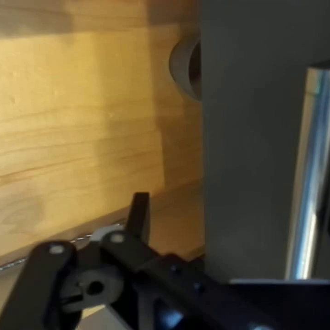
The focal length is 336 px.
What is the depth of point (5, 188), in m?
0.302
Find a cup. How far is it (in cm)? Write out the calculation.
Position in the image: (184, 66)
Opposite edges: (184, 37), (185, 93)
Apparent size = √((185 − 184)² + (93 − 37)²) = 56 px
Actual size ≈ 5.7 cm
Depth = focal length × actual size / apparent size = 336 × 5.7 / 56 = 34.2 cm
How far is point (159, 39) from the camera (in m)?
0.340
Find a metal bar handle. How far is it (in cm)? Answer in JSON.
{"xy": [313, 170], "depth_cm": 14.3}
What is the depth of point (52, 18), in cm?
27.9
